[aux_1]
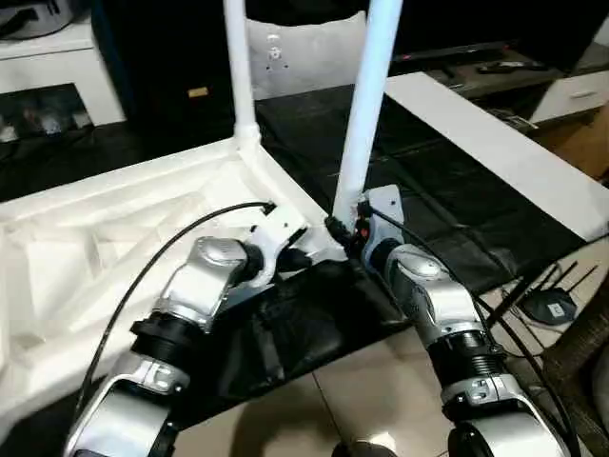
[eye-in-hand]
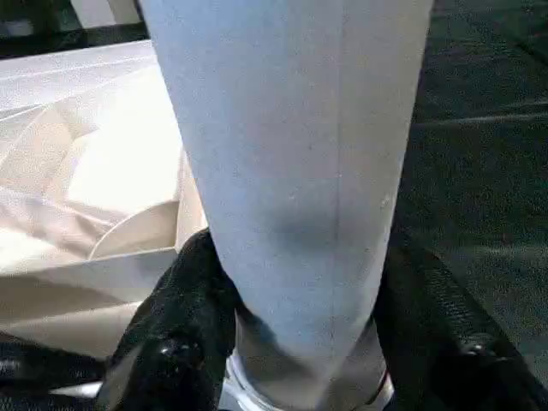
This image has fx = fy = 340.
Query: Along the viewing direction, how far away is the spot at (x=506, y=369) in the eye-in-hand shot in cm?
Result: 5.8
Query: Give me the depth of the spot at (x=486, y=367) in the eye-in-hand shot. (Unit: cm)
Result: 5.9
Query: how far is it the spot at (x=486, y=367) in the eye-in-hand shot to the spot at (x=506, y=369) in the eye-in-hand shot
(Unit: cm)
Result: 0.3
